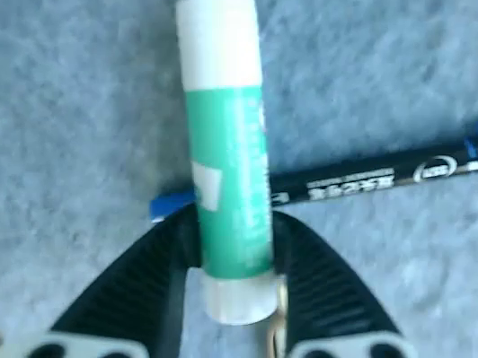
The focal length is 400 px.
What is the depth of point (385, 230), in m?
0.132
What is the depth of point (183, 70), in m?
0.099
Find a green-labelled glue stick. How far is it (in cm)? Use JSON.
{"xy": [217, 28], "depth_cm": 9.2}
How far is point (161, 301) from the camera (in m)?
0.087
